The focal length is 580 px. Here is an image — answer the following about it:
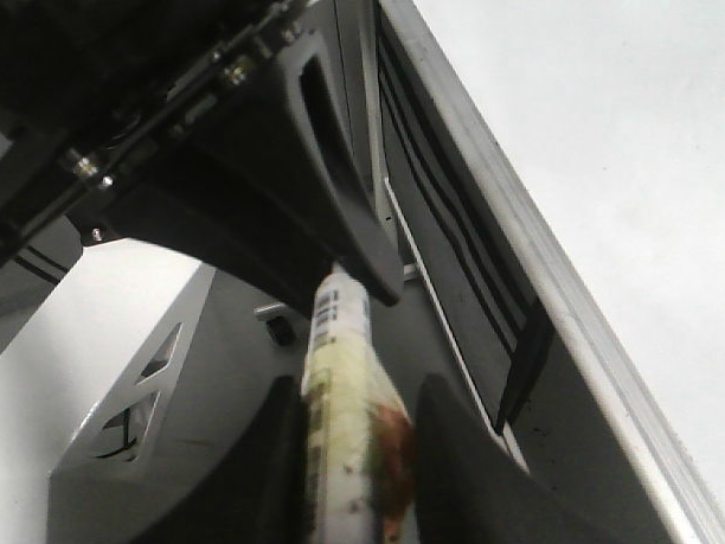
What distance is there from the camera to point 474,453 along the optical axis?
0.084 m

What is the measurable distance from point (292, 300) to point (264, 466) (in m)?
0.075

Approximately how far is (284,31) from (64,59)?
45mm

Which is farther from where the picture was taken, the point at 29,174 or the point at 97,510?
the point at 97,510

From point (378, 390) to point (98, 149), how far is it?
8.0 cm

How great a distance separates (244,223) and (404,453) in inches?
2.58

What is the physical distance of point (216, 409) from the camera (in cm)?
117.7

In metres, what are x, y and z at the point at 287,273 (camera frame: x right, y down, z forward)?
(-0.019, 0.000, 0.148)

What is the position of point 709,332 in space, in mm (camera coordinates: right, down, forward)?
(130, 23, 221)

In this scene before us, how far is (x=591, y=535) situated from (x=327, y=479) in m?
0.044

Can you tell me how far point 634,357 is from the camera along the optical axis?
23.6 centimetres

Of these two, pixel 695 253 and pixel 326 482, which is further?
pixel 695 253

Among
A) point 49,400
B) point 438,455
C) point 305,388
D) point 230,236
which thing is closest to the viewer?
point 438,455

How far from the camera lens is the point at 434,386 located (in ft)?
0.353

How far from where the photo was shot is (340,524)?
3.58 inches

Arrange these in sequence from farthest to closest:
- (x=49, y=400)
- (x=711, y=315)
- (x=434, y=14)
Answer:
1. (x=49, y=400)
2. (x=434, y=14)
3. (x=711, y=315)

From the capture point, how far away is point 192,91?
11.7 cm

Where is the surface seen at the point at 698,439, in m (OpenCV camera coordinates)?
(0.123, 0.061, 0.215)

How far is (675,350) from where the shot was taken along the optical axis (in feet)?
0.745

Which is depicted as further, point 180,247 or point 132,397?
point 132,397

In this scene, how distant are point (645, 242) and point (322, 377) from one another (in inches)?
7.28

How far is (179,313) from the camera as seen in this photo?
17.50 inches

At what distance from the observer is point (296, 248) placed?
0.478ft
